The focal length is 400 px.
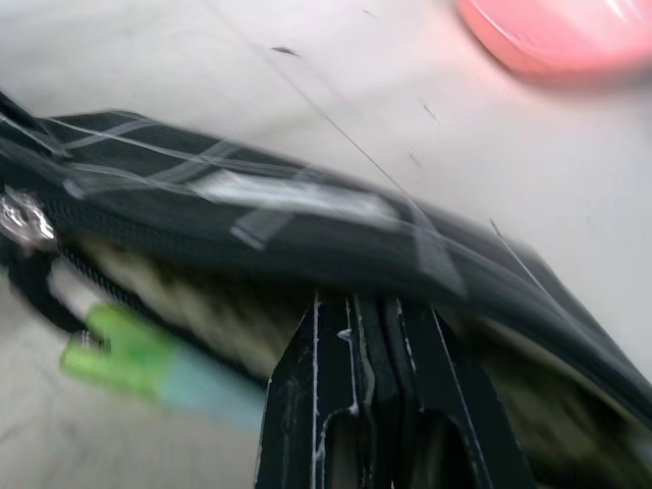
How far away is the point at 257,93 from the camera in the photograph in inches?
9.00

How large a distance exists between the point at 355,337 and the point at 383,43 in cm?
25.4

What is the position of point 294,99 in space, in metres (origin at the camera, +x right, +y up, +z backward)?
(-0.015, 0.085, -0.230)

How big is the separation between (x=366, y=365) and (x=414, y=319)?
1.2cm

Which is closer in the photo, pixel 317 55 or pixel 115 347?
pixel 115 347

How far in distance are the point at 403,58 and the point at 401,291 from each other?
0.233 metres

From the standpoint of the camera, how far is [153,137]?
164 millimetres

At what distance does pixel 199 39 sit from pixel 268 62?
1.84 inches

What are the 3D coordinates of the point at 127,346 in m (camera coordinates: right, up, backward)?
(-0.065, -0.034, -0.135)

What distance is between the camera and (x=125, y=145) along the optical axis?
0.483 feet

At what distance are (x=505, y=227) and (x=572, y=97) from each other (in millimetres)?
130

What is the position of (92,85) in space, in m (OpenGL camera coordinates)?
(-0.123, 0.088, -0.214)

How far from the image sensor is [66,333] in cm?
14.7

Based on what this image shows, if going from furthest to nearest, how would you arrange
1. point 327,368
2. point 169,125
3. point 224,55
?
point 224,55, point 169,125, point 327,368

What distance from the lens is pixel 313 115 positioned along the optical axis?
0.737 ft

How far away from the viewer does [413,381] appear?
0.060m

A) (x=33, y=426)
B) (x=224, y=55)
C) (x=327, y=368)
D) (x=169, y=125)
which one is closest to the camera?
(x=327, y=368)

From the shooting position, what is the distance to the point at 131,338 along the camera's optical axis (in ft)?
0.446

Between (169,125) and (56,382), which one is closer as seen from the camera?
(56,382)

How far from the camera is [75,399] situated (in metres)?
0.138

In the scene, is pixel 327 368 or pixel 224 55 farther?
pixel 224 55

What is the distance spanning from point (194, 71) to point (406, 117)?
0.126 m

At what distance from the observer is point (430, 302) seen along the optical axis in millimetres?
73
